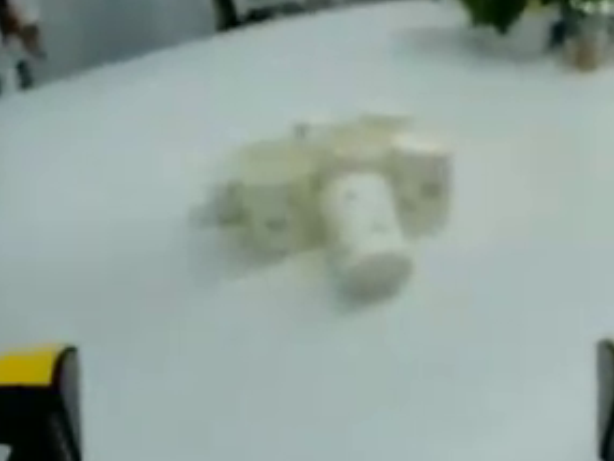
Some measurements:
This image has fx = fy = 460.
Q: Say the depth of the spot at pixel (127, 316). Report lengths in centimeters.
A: About 35.5 centimeters.
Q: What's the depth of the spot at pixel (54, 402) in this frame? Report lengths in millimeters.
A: About 82 millimeters.
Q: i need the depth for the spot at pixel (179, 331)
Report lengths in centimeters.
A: About 34.2 centimeters.
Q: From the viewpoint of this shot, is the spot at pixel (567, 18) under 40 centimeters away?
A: No.
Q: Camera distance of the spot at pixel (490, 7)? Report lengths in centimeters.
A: About 72.8 centimeters.
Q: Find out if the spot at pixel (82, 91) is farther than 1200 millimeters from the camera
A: No.
